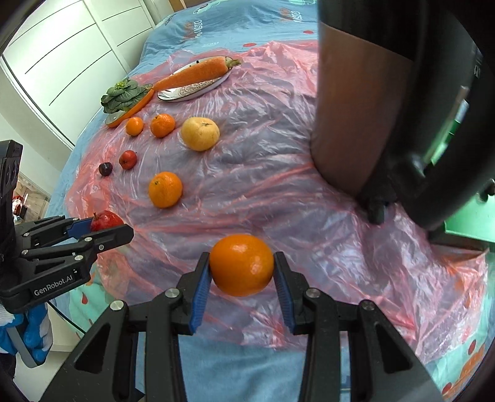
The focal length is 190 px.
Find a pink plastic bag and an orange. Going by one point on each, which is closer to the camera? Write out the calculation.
Pink plastic bag: at (258, 183), depth: about 20.2 cm
Orange: at (241, 260), depth: about 9.8 cm
Compare the depths: 9.8 < 20.2
Answer: orange
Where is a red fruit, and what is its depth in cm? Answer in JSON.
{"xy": [107, 219], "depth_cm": 14.5}
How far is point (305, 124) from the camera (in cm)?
22.4
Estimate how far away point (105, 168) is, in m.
0.290
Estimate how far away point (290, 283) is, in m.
0.087
